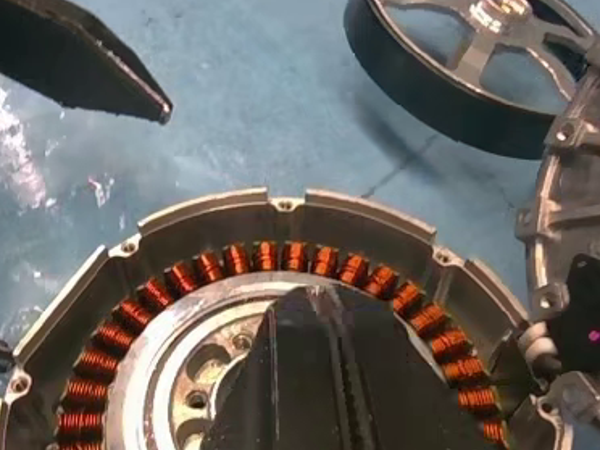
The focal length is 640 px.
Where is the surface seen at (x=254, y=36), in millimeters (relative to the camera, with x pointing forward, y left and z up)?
(252, 18, 75)

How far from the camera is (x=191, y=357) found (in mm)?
119

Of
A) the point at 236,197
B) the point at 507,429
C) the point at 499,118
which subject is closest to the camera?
the point at 507,429

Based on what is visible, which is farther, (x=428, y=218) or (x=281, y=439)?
(x=428, y=218)

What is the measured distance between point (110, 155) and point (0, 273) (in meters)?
0.05

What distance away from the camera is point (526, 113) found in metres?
0.18

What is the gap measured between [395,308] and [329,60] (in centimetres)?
13.5

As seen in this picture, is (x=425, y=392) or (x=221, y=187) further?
(x=221, y=187)

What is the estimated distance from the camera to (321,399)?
69 mm

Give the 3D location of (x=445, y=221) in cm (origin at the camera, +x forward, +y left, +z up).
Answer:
(18.7, -4.1, 0.1)

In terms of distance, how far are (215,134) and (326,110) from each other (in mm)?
39

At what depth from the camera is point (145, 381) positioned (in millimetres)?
116

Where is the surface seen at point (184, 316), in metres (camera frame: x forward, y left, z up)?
(0.125, 0.023, -0.018)

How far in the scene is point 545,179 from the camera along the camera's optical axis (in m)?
0.13

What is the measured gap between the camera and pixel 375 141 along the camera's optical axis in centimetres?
20.9

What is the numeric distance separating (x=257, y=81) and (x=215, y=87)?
16 millimetres

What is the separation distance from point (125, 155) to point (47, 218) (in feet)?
0.11

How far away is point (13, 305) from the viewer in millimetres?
159

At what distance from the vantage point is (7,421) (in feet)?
0.34

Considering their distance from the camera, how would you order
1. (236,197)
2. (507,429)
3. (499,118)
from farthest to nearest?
(499,118) → (236,197) → (507,429)

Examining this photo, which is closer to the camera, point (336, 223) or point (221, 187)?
point (336, 223)

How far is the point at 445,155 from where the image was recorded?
206 millimetres

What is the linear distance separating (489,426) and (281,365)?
2.26 inches
